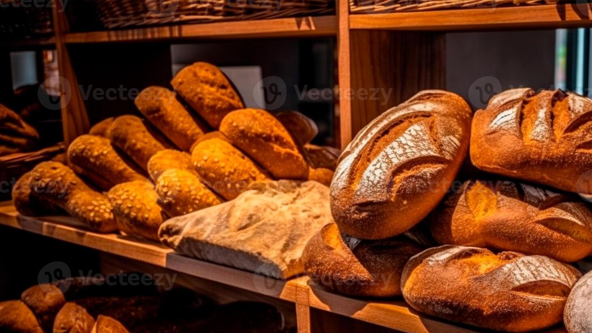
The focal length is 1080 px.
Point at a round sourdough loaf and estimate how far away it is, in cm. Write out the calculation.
Location: (489, 287)
Edge pixels: (401, 279), (566, 295)
Size in pixels = √((566 − 401)² + (295 − 279)²) = 166 px
Physical size ≈ 24.8 cm
Distance = focal length × physical size / size in pixels = 1080 × 24.8 / 166 = 161.3 cm
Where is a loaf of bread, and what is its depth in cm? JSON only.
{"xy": [556, 141], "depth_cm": 164.2}
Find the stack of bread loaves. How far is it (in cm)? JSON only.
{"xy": [478, 206], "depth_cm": 170.8}
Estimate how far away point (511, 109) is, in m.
1.703
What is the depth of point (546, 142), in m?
1.639
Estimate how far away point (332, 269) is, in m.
1.787
